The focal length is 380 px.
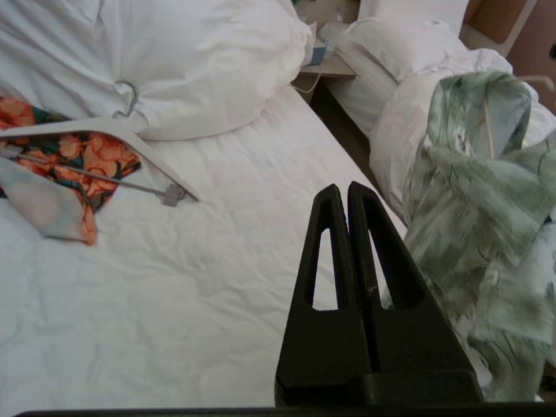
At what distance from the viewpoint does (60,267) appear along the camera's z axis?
0.67 m

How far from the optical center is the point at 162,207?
0.83 m

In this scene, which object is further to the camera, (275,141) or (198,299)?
(275,141)

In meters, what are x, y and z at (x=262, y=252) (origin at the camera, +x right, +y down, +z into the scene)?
(-0.031, 0.093, 0.795)

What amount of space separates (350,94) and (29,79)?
135.3 centimetres

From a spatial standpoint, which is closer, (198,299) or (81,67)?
(198,299)

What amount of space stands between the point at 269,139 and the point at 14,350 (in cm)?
74.2

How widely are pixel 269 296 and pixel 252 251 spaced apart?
110mm

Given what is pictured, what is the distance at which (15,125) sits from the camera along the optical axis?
0.82 meters

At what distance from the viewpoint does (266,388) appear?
1.960 ft

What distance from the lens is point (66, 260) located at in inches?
26.87

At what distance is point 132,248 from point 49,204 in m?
0.17

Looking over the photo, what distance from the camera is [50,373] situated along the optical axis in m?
0.55

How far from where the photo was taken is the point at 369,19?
5.654ft

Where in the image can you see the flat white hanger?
[98, 124]

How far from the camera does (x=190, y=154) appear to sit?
37.79 inches

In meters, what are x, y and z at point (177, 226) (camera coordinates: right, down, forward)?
(-0.206, 0.037, 0.798)

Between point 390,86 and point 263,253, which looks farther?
point 390,86
